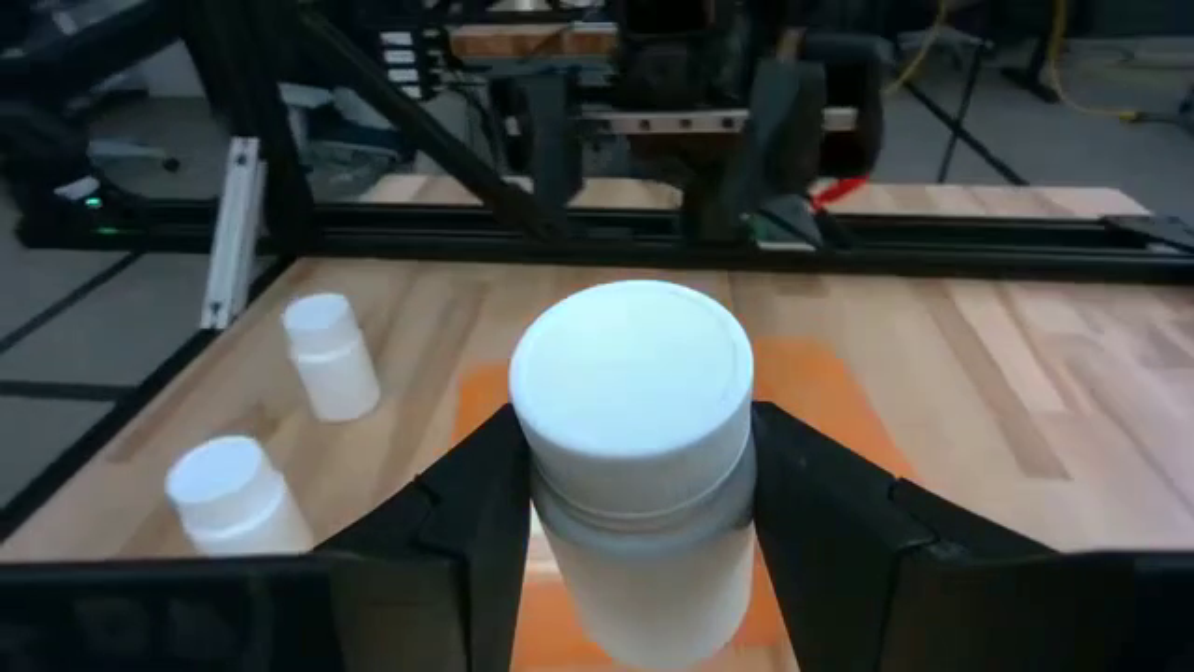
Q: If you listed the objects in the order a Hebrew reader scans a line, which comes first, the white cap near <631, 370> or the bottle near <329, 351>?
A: the white cap
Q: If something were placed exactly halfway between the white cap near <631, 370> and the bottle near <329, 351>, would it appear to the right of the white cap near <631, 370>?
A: no
